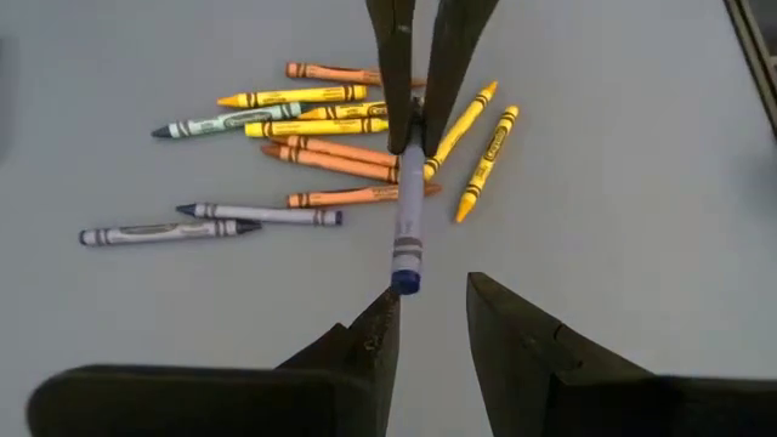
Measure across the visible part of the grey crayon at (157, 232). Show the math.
Physical size ≈ 9.3 cm
Endpoints: (79, 238), (259, 226)
Apparent size = √((259 − 79)² + (238 − 226)²) = 180 px
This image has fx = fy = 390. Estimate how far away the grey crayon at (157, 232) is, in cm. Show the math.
Distance = focal length × physical size / apparent size = 390 × 9.3 / 180 = 20.2 cm
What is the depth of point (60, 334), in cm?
19.5
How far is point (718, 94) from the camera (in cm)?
29.7
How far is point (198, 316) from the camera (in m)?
0.205
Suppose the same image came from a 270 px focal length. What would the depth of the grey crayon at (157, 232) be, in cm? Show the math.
Distance = focal length × physical size / apparent size = 270 × 9.3 / 180 = 13.9 cm
